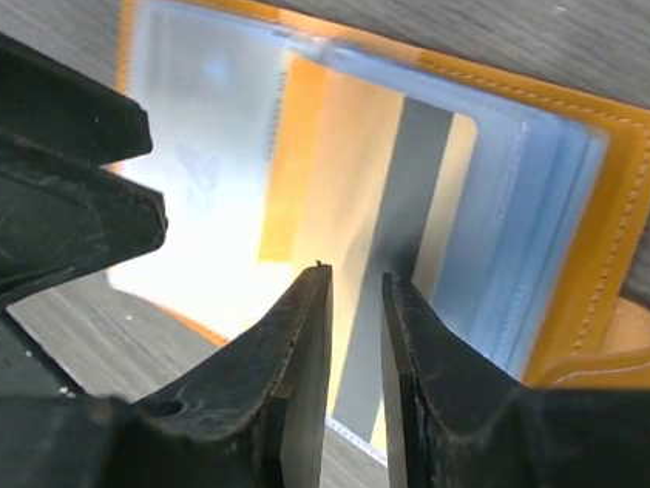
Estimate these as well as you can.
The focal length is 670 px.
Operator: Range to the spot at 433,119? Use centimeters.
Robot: 14.7 centimeters from the camera.
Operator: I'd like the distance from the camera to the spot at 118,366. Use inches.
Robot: That's 10.0 inches.
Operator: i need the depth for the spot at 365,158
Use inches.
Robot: That's 6.3 inches.
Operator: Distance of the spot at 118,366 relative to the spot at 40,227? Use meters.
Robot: roughly 0.134 meters
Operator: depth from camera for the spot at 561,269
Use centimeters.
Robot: Close to 14.2 centimeters.
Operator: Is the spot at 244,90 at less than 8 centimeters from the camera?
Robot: No
